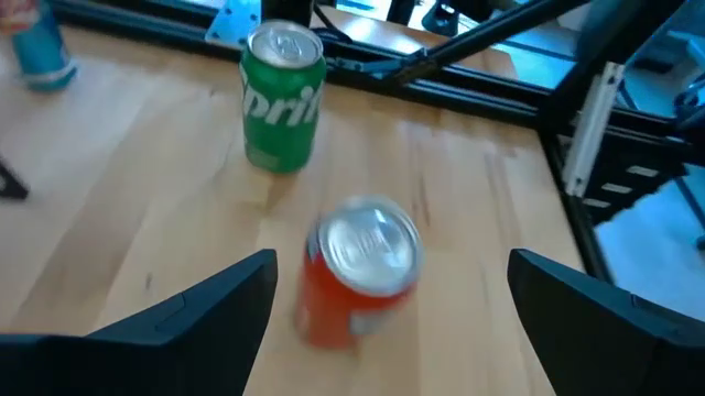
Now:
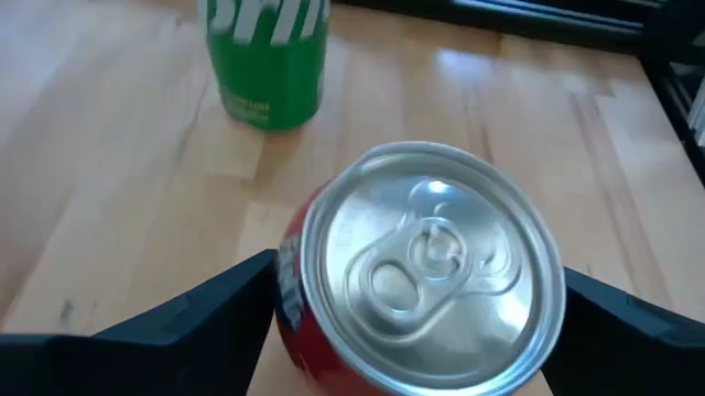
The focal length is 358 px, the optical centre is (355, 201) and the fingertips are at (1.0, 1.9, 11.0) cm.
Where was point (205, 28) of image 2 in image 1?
[245, 113]
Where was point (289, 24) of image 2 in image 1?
[298, 116]
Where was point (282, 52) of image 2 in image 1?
[291, 129]
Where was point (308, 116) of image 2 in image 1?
[303, 163]
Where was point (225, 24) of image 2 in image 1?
[260, 114]
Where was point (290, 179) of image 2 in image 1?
[289, 205]
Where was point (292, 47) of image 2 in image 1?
[298, 127]
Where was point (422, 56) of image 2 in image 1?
[383, 122]
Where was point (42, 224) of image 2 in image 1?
[128, 227]
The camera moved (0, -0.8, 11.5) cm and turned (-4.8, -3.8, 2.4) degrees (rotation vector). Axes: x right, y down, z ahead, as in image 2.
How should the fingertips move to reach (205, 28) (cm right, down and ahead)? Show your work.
Same point in image 1: (245, 113)
Lens distortion: small
Without the rotation = (245, 113) rotated by (4.8, 3.8, -2.4) degrees = (264, 87)
Shift in x = 264 − 205 = 59 px
Pixels from centre = 264 − 355 = -91 px
Depth = (focal length × move right − pixels from centre × move ahead) ÷ shift = (358 × 0 − (-91) × 11.5) ÷ 59 = (0 − (-1046.5)) ÷ 59 = 1046.5 ÷ 59 = 17.7 cm
Right of the camera ≈ -7.6 cm
Down from the camera ≈ -8.7 cm
Offset = (right, down, depth) − fingertips = (-7.6, -8.7, 17.7) − (1.0, 1.9, 11.0) = (-8.6, -10.6, 6.7) cm
Would the fingertips close on that exact spot? no
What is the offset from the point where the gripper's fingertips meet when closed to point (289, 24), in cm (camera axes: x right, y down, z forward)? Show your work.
Same point in image 1: (298, 116)
Lens distortion: small
Without the rotation = (298, 116) rotated by (4.8, 3.8, -2.4) degrees = (317, 87)
Shift in y = 87 − 24 = 63 px
Pixels from centre = 87 − 201 = -114 px
Depth = (focal length × move down − pixels from centre × move ahead) ÷ shift = (358 × (-0.8) − (-114) × 11.5) ÷ 63 = (-286.4 − (-1311)) ÷ 63 = 1024.6 ÷ 63 = 16.3 cm
Right of the camera = (x − centre x) × depth ÷ focal length = (289 − 355) × 16.3 ÷ 358 = -3.0 cm
Down from the camera = (y − centre y) × depth ÷ focal length = (24 − 201) × 16.3 ÷ 358 = -8.1 cm
Offset = (right, down, depth) − fingertips = (-3.0, -8.1, 16.3) − (1.0, 1.9, 11.0) = (-4.0, -10.0, 5.3) cm
Would the fingertips close on that exact spot? no
